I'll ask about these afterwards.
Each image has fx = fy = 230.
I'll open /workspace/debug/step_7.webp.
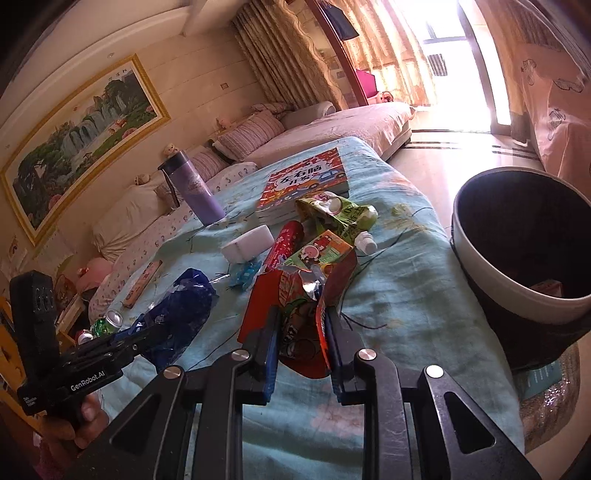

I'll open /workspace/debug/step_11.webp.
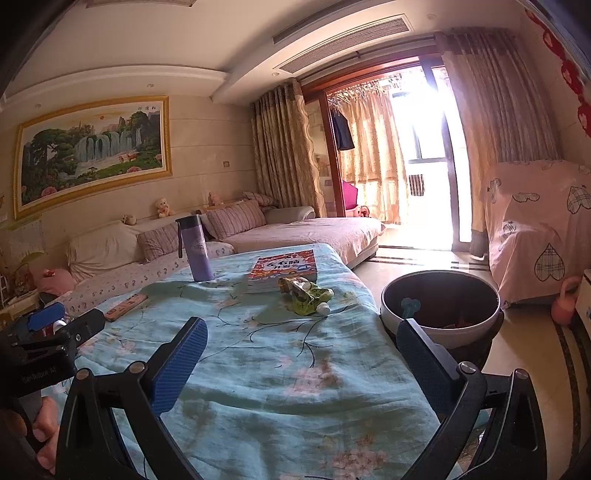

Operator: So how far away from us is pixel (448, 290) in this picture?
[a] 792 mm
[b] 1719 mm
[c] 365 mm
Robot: [c] 365 mm
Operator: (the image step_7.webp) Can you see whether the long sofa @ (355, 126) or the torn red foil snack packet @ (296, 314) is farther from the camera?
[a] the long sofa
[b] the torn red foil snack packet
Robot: [a] the long sofa
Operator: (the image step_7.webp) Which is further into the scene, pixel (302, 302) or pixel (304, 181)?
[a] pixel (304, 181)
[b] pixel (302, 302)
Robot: [a] pixel (304, 181)
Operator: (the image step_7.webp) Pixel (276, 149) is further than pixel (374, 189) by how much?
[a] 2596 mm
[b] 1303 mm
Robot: [b] 1303 mm
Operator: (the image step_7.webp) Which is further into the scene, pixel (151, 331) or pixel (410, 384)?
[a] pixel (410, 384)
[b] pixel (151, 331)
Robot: [b] pixel (151, 331)
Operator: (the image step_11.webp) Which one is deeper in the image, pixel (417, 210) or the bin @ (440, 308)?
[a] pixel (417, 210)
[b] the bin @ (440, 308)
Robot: [a] pixel (417, 210)
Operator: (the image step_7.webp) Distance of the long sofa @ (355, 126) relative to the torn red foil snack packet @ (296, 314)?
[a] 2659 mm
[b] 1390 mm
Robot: [b] 1390 mm
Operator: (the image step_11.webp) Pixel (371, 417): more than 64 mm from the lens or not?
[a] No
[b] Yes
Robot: [b] Yes
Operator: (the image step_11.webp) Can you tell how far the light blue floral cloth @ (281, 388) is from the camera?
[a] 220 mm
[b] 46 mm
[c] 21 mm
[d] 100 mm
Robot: [a] 220 mm
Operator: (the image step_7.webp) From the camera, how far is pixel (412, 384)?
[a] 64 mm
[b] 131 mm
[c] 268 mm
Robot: [a] 64 mm
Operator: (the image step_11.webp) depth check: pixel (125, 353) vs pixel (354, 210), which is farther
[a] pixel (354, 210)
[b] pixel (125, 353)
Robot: [a] pixel (354, 210)
